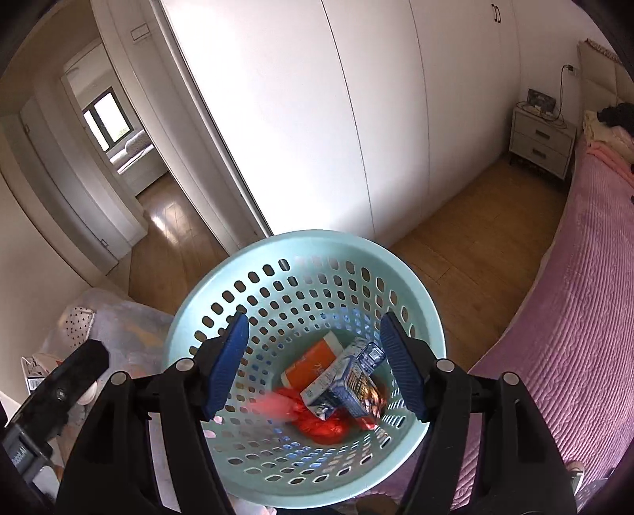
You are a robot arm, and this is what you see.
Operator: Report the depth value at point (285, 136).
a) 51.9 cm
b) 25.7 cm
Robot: a
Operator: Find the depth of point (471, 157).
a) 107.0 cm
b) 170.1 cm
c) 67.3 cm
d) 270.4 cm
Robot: a
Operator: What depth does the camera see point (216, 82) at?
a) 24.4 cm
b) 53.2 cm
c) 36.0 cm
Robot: c
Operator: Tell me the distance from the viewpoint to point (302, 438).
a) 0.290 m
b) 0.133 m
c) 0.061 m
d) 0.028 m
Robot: a
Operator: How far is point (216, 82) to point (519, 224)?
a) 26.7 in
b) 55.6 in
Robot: b
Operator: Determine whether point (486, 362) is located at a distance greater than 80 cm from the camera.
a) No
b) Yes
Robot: a
